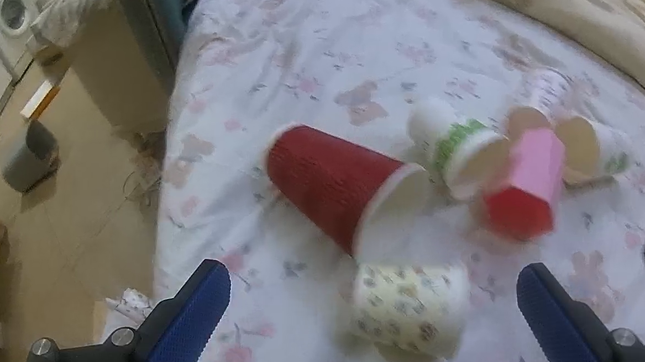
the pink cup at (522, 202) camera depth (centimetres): 25.9
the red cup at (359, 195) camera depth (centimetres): 22.5
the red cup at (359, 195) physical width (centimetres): 7.1
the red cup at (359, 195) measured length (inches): 5.1
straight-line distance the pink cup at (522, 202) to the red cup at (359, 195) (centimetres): 13.6
